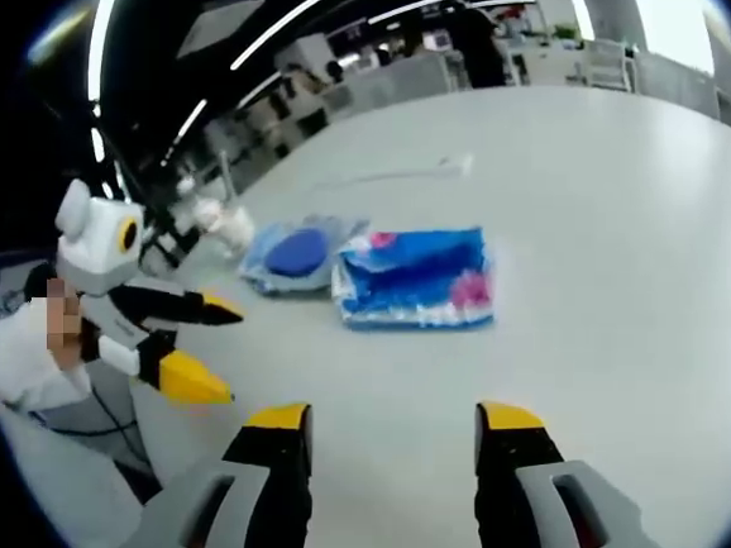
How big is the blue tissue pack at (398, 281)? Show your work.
Actual size ≈ 13.3 cm
Edge pixels: (331, 285), (489, 277)
Size in pixels = √((489 - 331)² + (285 - 277)²) = 158 px
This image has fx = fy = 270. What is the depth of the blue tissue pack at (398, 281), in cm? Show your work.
Depth = focal length · actual size / size in pixels = 270 · 13.3 / 158 = 22.7 cm
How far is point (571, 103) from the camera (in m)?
0.399
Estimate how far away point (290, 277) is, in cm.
30.5
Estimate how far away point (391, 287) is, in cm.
22.6
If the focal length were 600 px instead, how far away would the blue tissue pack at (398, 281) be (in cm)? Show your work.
Depth = focal length · actual size / size in pixels = 600 · 13.3 / 158 = 50.5 cm
